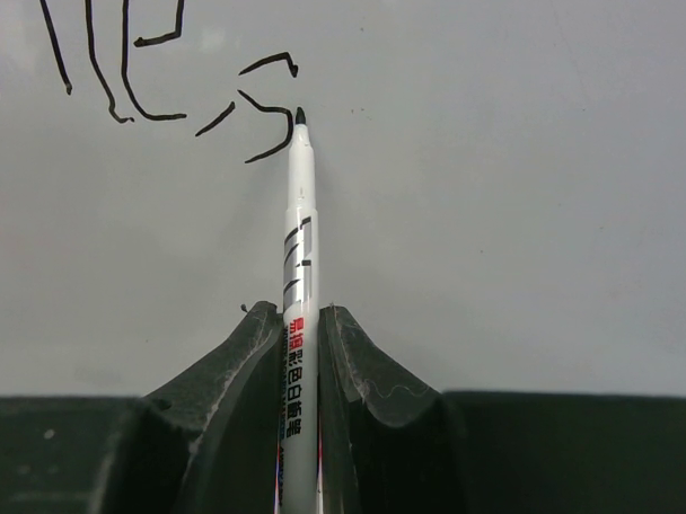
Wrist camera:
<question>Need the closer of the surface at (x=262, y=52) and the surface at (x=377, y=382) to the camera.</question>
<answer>That's the surface at (x=377, y=382).</answer>
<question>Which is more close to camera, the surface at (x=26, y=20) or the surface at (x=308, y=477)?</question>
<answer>The surface at (x=308, y=477), by the look of it.</answer>
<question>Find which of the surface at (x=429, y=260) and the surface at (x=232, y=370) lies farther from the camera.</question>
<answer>The surface at (x=429, y=260), I'd say.</answer>
